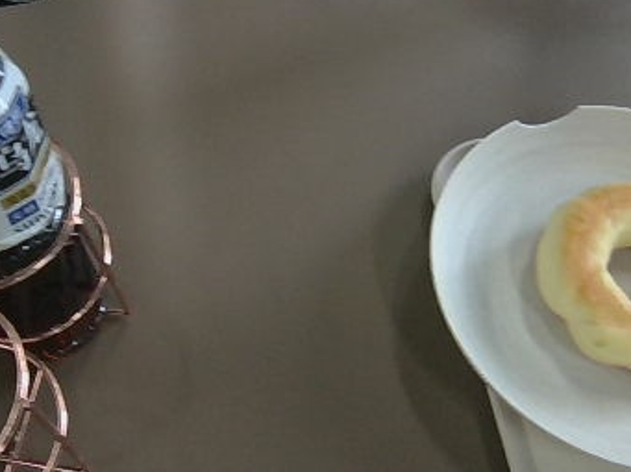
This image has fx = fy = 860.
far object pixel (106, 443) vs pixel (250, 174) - Pixel (250, 174)
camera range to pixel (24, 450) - 17.0 in
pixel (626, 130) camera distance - 19.6 in
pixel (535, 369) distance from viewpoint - 17.5 in
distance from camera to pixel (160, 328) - 18.3 in
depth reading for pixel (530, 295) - 18.1 in
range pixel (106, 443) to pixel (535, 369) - 8.7 in
